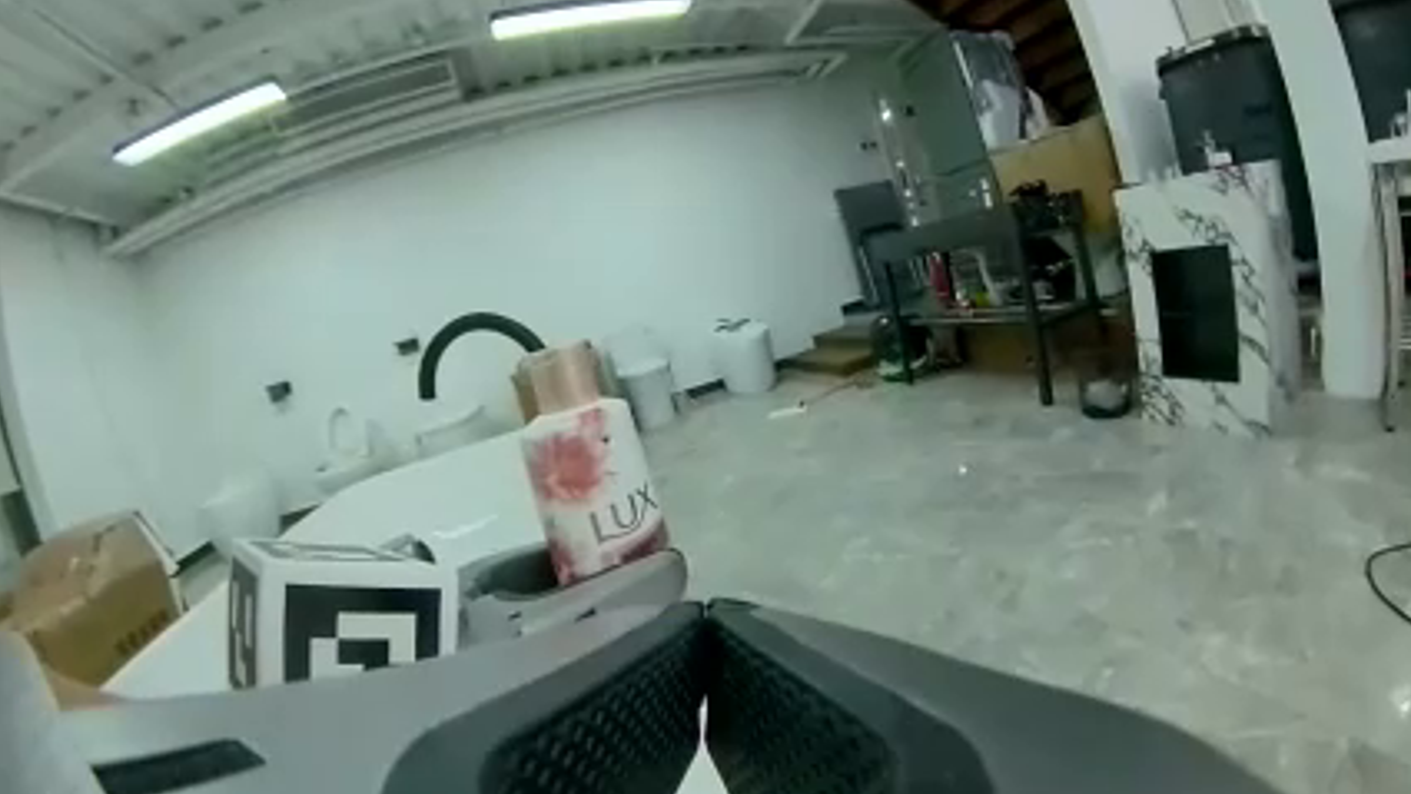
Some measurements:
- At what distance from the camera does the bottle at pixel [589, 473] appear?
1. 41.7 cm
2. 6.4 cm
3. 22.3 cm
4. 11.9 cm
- 3
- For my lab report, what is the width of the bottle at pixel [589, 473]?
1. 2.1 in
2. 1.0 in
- 1
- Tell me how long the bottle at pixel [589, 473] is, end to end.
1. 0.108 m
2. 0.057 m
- 1
